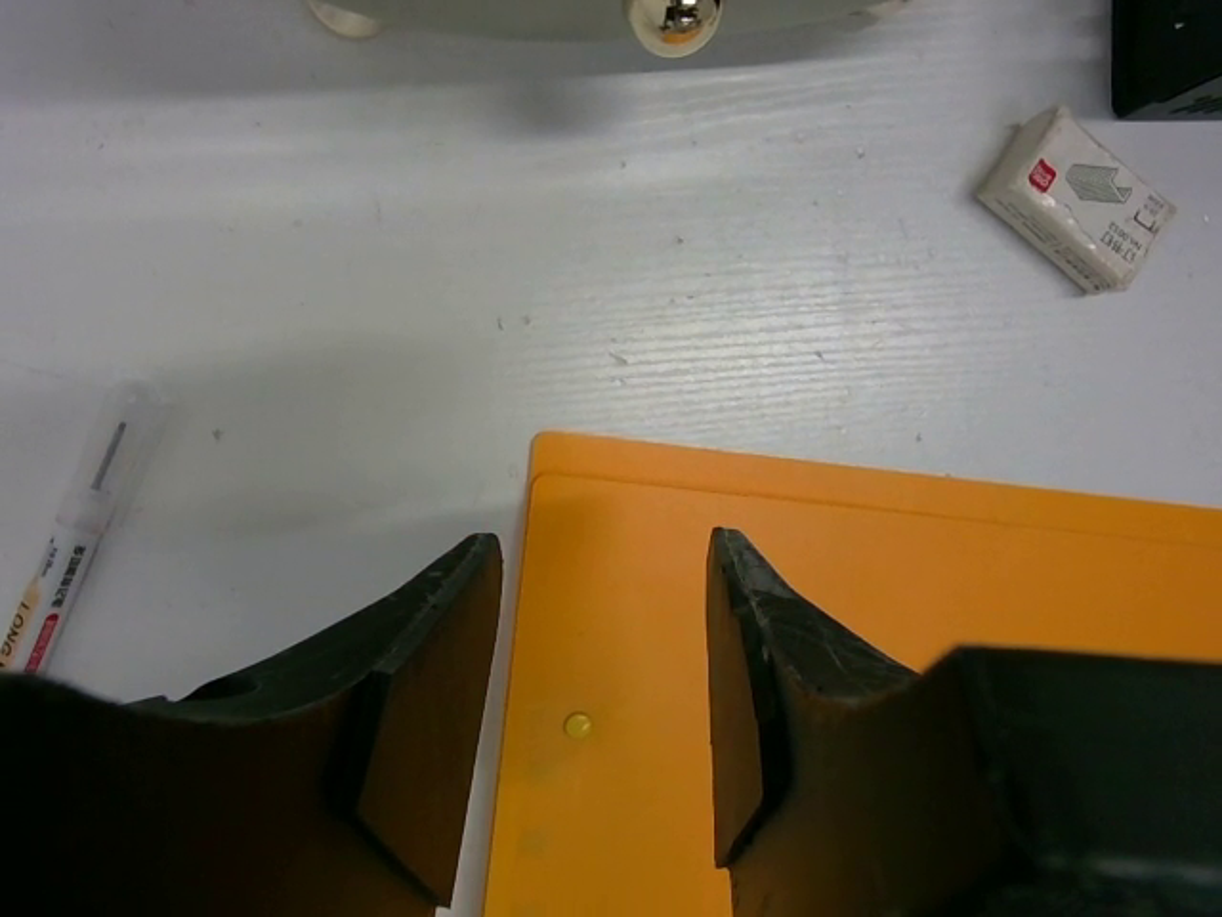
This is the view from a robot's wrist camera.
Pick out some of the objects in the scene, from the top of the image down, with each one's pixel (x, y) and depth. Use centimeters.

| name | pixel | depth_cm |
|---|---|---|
| small white box | [1054, 184] | 22.5 |
| clear plastic tube | [128, 426] | 20.8 |

